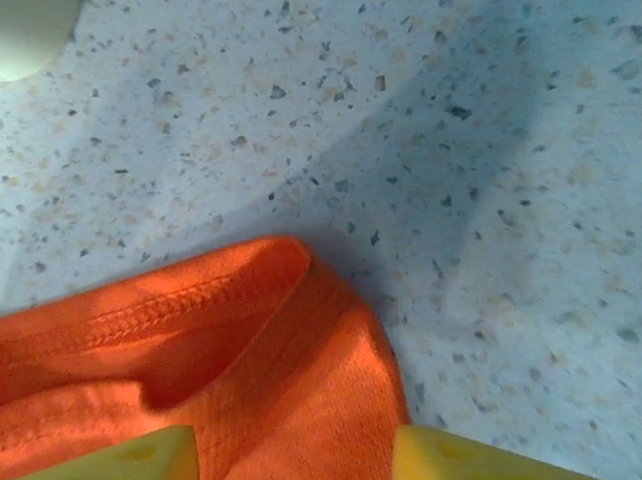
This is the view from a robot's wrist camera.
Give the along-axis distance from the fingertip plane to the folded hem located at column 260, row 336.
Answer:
0.019 m
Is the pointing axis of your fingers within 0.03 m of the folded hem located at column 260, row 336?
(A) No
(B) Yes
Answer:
(B)
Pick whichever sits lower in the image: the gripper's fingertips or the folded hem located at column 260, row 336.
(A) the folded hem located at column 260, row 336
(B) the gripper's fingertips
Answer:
(B)
